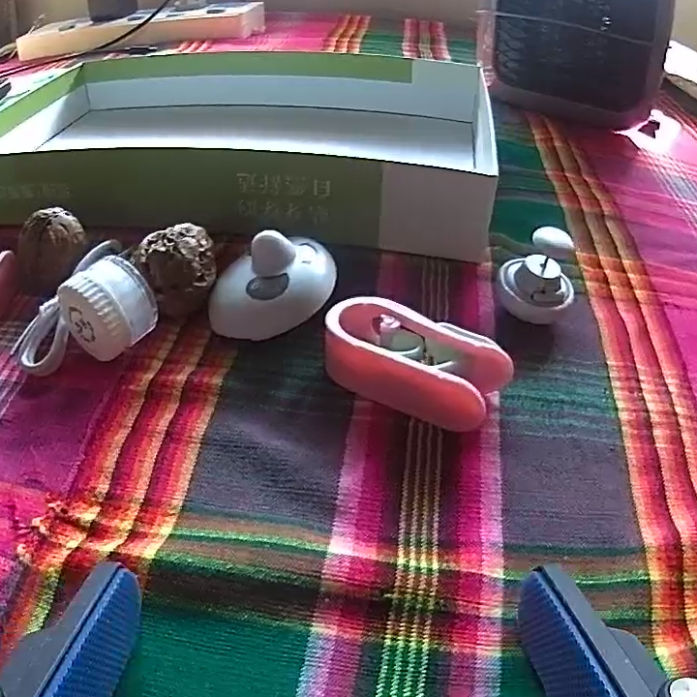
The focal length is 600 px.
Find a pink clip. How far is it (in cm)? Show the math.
Position in the image: (438, 372)
Edges: (325, 328), (492, 393)
Span in pixels = sqrt((492 - 325)**2 + (393 - 328)**2) = 179 px
Physical span ~ 4.6 cm
Distance from the camera = focal length * physical span / span in pixels = 600 * 4.6 / 179 = 15.4 cm
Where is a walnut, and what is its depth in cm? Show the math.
Position in the image: (174, 257)
Edges: (151, 286), (214, 245)
Span in pixels = sqrt((214 - 151)**2 + (286 - 245)**2) = 75 px
Physical span ~ 2.2 cm
Distance from the camera = focal length * physical span / span in pixels = 600 * 2.2 / 75 = 17.6 cm
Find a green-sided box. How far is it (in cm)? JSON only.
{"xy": [357, 131], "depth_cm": 27.8}
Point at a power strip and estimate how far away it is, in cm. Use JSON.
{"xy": [223, 17], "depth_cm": 43.6}
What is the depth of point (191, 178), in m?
0.195
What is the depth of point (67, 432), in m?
0.150
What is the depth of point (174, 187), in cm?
19.9
